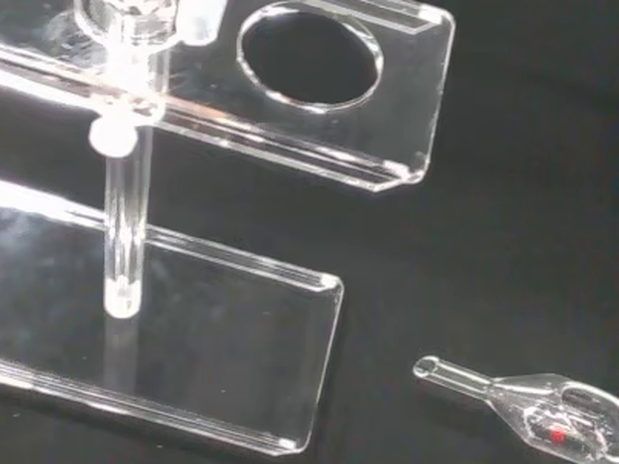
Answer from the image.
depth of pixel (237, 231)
18.8 in.
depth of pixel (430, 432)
17.1 in.
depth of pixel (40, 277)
17.3 in.
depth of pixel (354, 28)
12.0 in.
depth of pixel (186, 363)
16.9 in.
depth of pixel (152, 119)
10.9 in.
